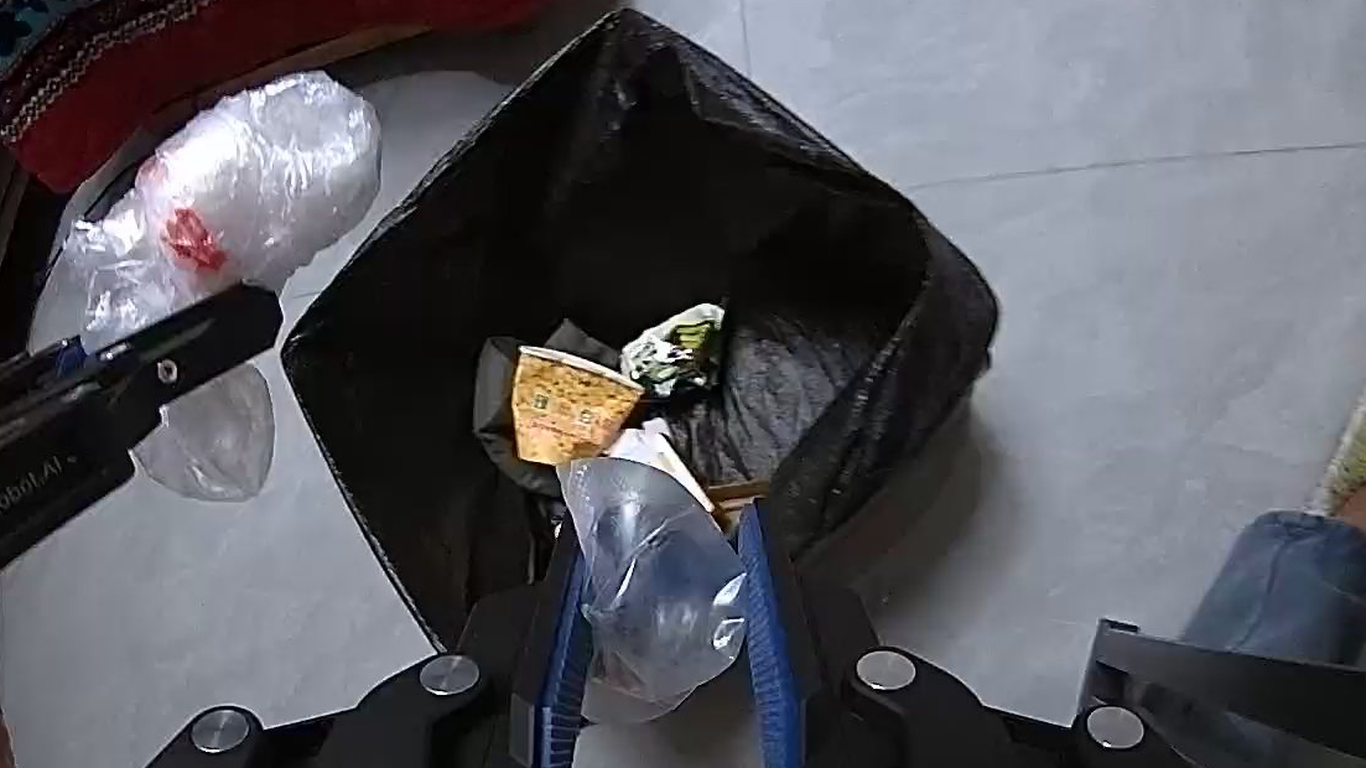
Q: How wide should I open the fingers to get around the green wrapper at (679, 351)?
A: 3.0 inches
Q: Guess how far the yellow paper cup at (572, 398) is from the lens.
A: 22.0 inches
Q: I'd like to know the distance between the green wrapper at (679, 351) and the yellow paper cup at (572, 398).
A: 3.4 inches
